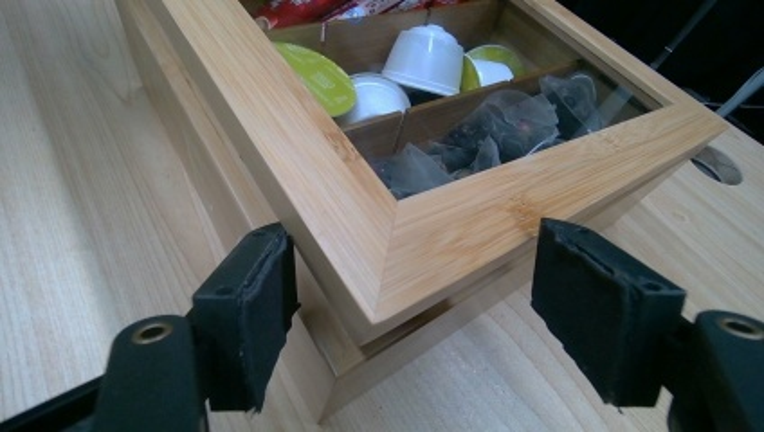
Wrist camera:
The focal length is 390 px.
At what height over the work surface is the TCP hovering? ~0.088 m
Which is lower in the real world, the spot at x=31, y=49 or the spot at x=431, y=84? the spot at x=31, y=49
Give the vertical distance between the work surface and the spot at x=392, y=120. ~0.071 m
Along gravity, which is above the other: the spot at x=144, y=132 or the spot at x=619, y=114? the spot at x=619, y=114
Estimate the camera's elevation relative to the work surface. ~0.179 m
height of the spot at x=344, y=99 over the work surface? ~0.064 m
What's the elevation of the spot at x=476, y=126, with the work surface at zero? ~0.063 m
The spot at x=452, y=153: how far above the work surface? ~0.054 m
